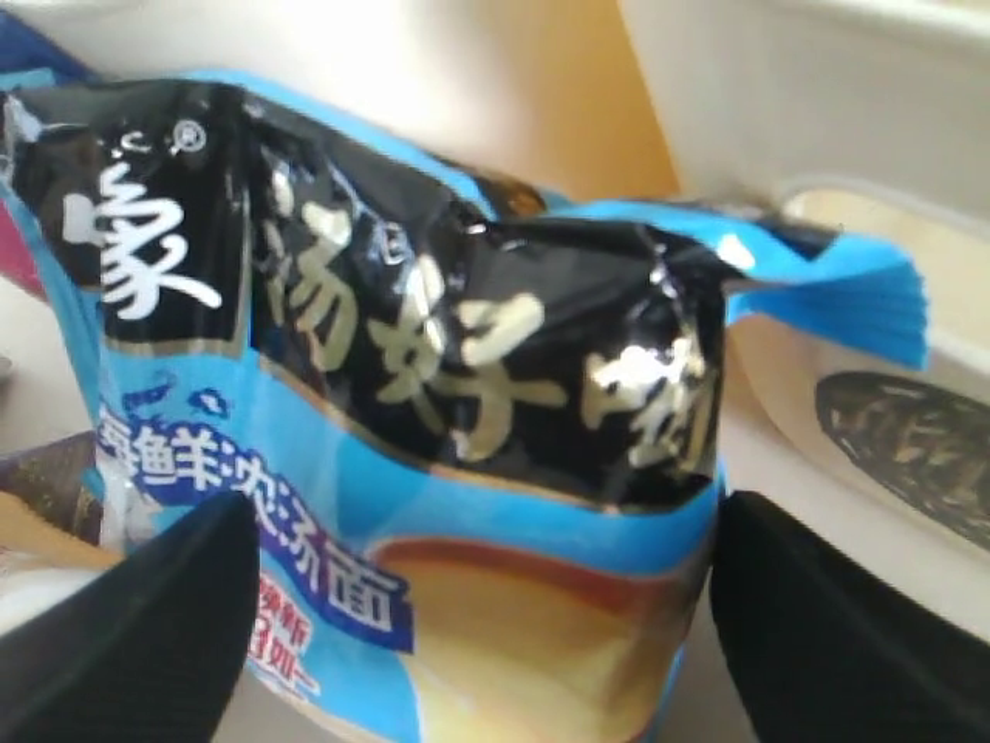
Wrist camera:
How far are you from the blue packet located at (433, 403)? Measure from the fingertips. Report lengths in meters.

0.034 m

